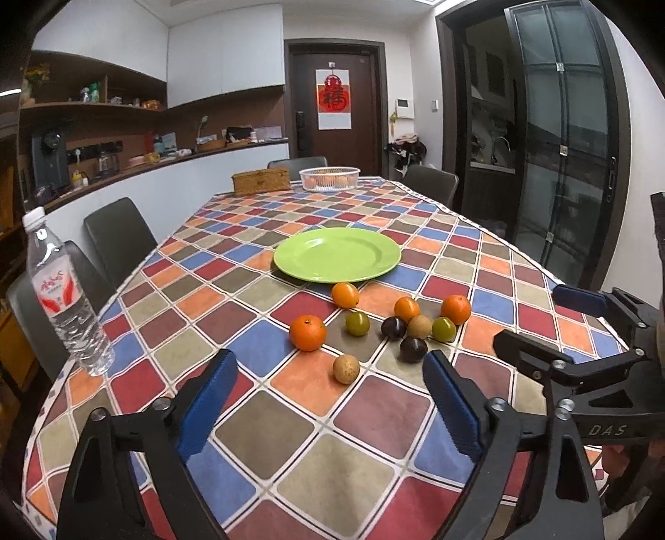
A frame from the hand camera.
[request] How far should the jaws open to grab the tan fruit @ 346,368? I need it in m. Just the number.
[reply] 0.027
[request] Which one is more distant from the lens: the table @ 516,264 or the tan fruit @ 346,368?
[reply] table
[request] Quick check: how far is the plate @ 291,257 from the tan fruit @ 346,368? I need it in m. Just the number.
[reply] 0.261
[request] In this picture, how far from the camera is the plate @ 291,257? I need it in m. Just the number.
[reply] 0.439
